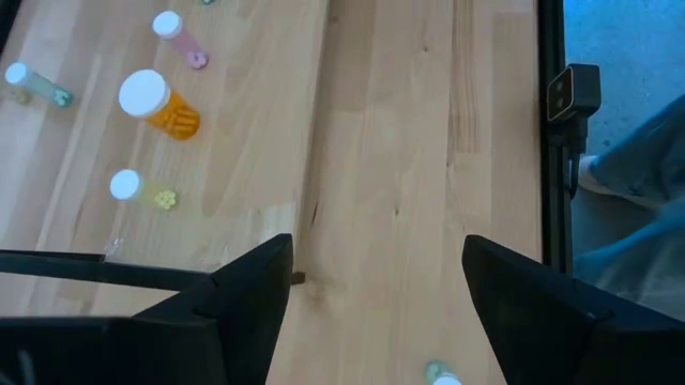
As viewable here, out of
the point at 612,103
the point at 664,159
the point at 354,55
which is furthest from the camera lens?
the point at 612,103

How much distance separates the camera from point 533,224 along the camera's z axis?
352mm

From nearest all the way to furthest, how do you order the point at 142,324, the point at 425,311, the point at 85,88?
the point at 142,324 < the point at 425,311 < the point at 85,88

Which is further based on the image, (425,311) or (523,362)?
(425,311)

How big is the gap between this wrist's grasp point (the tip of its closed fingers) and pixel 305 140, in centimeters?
25.9

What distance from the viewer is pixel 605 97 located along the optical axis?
46.33 inches

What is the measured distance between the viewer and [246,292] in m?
0.07

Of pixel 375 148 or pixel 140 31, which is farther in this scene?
pixel 140 31

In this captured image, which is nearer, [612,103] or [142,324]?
[142,324]

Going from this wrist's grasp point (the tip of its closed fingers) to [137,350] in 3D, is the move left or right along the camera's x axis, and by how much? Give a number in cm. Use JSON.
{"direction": "left", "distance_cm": 3.5}

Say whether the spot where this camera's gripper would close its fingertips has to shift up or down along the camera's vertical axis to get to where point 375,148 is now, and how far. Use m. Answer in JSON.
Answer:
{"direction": "up", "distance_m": 0.073}

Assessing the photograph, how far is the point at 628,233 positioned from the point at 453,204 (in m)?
1.04

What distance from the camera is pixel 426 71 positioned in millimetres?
405

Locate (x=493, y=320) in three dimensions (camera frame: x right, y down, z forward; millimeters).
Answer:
(38, 32, 89)

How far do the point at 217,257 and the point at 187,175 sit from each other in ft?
0.31

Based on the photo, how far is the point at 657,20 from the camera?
123.2 centimetres

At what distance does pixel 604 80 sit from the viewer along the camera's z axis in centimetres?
119.3

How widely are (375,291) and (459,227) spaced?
4.31 inches

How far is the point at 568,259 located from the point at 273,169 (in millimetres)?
307

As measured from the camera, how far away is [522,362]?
7.7 cm

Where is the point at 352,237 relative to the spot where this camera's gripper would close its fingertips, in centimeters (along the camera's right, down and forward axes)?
(-0.3, 2.5, 25.8)

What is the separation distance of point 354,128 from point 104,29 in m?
0.39

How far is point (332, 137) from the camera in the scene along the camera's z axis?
39.8cm

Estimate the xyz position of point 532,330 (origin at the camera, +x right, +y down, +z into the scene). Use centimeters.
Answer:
(4.0, 2.9, 7.3)

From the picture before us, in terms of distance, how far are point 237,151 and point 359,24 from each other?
0.22 m

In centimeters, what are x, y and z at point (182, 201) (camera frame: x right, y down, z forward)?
(-16.6, 0.5, 35.3)

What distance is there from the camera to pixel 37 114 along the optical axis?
454mm
